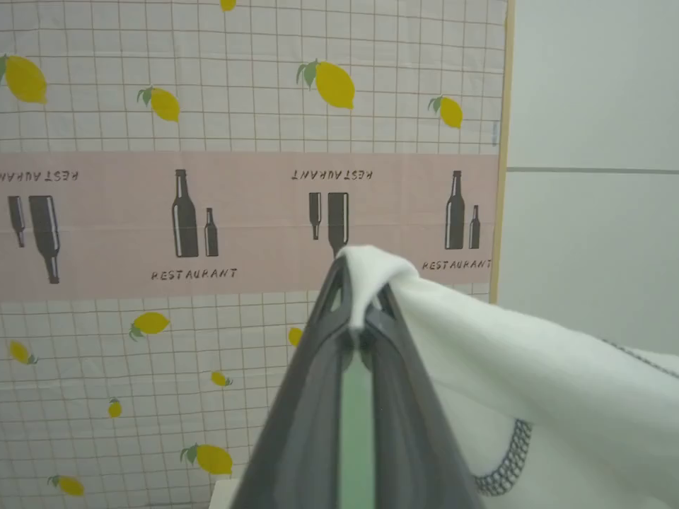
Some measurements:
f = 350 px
Tell me the distance from the viewpoint to the spot at pixel (x=608, y=35). No need to be exact. Don't use digits. -> thirty-four inches
Need the closer of the spot at pixel (x=91, y=281) and the spot at pixel (x=637, y=74) to the camera. -> the spot at pixel (x=91, y=281)
In this picture, how far from the camera is the spot at pixel (x=221, y=249)? No need to be exact. Don't use digits. -> thirty inches
Measure the straight-line distance from the spot at pixel (x=637, y=74) to the spot at pixel (x=221, y=249). No need to be exact. Don't use digits. -> forty-seven inches
What depth would a depth sensor at the camera report for the spot at pixel (x=282, y=307)? No need to be exact. Don't use digits. -> thirty-one inches
